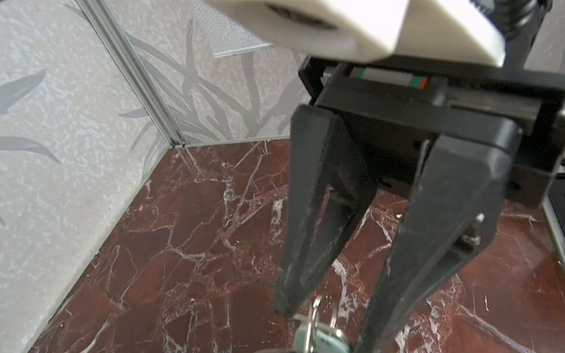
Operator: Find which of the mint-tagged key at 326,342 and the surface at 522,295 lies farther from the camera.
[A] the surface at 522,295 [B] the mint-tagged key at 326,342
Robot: [A]
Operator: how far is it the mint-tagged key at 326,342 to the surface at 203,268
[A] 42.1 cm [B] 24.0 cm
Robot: [A]
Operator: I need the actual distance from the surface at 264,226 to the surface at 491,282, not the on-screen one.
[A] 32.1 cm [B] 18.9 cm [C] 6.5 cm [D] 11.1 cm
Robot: [A]
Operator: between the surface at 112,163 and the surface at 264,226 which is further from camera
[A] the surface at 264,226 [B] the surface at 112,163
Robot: [B]
